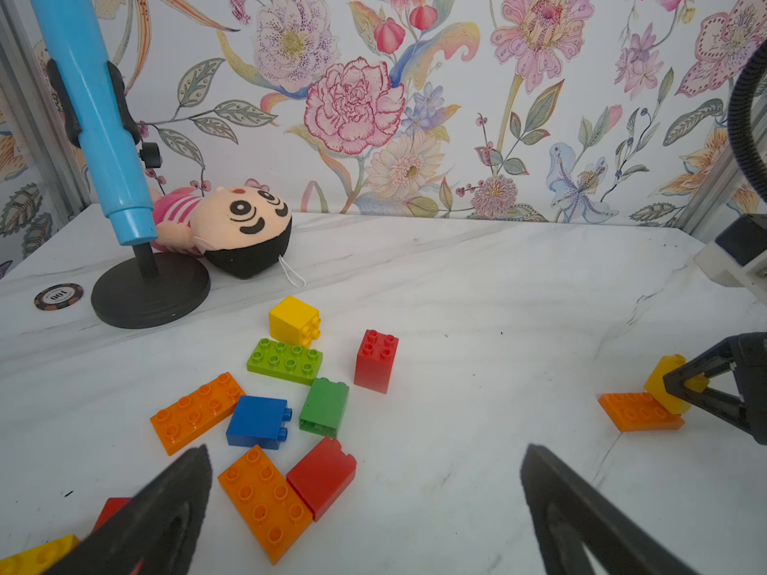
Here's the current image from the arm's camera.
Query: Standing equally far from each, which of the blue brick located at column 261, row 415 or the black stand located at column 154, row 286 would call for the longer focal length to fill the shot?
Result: the blue brick
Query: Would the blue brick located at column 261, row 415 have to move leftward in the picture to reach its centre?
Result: no
